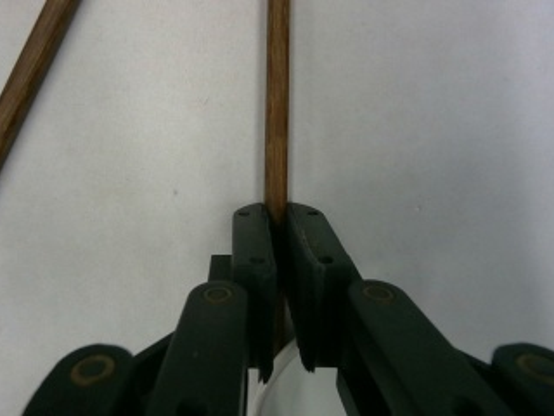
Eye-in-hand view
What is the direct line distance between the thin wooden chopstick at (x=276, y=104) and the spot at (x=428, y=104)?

4.2 centimetres

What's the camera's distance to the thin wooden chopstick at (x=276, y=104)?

10.2 centimetres

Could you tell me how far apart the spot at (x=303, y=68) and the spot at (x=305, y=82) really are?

0.4 centimetres

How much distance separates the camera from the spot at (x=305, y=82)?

10.3 centimetres

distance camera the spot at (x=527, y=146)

11.1 centimetres

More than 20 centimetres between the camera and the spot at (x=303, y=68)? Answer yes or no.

no

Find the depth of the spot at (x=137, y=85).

10.0 centimetres

